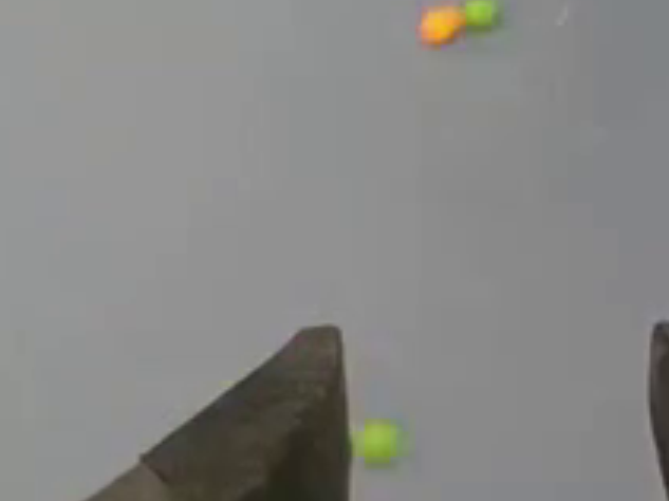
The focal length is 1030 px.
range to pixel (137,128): 44.3 cm.
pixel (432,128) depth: 41.0 cm.
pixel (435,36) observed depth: 43.1 cm.
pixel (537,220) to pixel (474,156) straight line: 3.9 cm.
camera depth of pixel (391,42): 43.7 cm.
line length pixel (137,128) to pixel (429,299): 15.5 cm.
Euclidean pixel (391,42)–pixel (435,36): 2.0 cm.
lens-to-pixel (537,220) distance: 37.8 cm.
